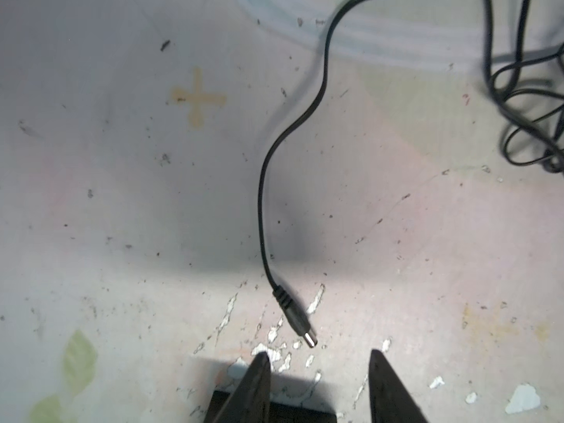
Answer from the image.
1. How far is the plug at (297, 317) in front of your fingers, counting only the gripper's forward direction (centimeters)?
3.6cm
